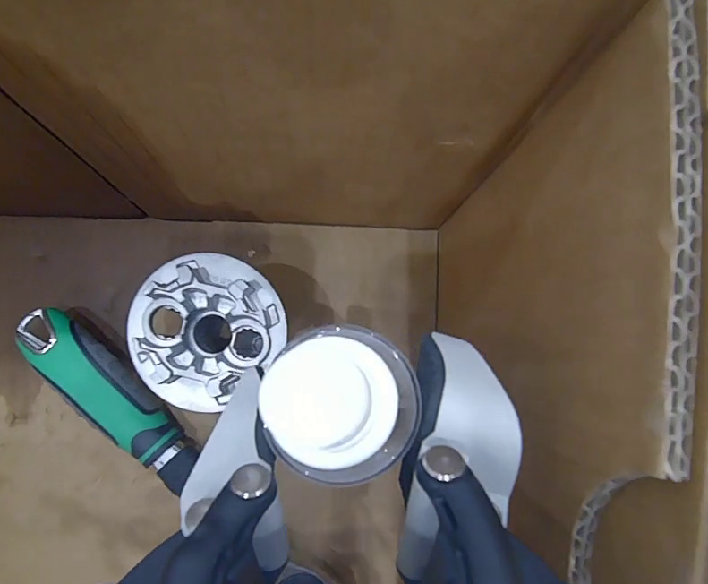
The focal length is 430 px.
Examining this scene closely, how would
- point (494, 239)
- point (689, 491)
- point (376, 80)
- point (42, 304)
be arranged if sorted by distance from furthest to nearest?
point (42, 304)
point (494, 239)
point (376, 80)
point (689, 491)

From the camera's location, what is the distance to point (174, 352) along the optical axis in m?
0.18

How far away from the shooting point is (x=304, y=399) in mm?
85

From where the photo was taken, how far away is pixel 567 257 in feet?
0.35

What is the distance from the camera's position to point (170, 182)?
0.16 m

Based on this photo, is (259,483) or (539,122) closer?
(259,483)

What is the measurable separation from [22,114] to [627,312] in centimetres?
15.8

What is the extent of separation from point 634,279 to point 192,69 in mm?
104

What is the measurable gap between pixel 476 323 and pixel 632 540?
9.3 centimetres

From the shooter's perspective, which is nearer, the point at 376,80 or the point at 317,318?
the point at 376,80

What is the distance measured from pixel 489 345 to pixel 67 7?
0.470ft

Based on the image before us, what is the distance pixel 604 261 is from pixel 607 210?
0.037 feet

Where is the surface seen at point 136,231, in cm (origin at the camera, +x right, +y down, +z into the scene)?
(-10.5, -2.7, 20.8)

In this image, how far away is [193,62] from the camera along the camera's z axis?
9.9 cm

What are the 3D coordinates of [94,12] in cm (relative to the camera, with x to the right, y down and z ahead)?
(-4.9, -5.2, 8.5)

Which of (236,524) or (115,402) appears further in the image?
(115,402)

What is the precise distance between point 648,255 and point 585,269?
1.9 cm

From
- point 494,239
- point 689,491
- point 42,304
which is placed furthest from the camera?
point 42,304

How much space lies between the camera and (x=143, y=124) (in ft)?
0.41

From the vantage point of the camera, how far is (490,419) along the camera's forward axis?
0.303 ft

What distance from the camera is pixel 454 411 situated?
94 mm

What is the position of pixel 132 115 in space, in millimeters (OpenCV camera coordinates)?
(-60, -46, 120)

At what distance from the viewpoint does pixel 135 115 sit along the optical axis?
12.0cm
